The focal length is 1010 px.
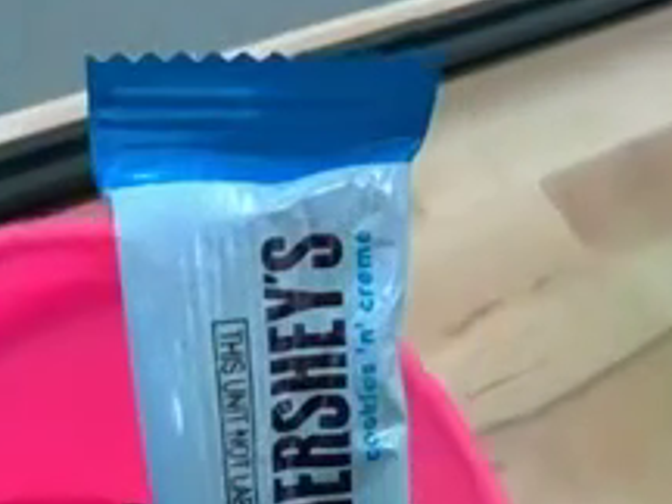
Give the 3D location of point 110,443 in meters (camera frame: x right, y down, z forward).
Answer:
(-0.055, 0.046, 0.238)

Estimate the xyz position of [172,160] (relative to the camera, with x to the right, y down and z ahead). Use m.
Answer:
(-0.016, -0.009, 0.096)

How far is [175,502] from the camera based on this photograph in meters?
0.10

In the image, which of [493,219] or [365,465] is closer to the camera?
[365,465]

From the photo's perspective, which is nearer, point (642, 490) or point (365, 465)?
point (365, 465)

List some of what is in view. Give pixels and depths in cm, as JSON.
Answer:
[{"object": "blue-and-white candy", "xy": [262, 406], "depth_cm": 9.7}]

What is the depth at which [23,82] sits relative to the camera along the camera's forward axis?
1383 mm

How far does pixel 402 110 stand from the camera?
100 millimetres

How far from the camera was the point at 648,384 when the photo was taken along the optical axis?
37.8 centimetres

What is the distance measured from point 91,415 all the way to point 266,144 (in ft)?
0.49

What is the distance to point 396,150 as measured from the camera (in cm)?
10.1

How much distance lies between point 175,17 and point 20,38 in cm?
24.4

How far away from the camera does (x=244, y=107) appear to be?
0.10 metres

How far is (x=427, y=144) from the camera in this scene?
0.40 metres

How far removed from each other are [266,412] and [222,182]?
23 millimetres

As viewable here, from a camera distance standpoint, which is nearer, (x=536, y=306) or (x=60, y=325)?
(x=60, y=325)

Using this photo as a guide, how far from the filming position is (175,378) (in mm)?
95
